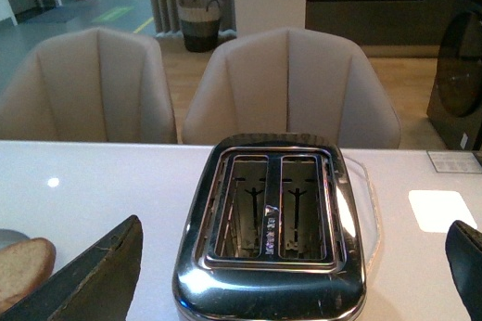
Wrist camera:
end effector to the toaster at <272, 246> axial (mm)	149
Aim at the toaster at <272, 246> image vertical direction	down
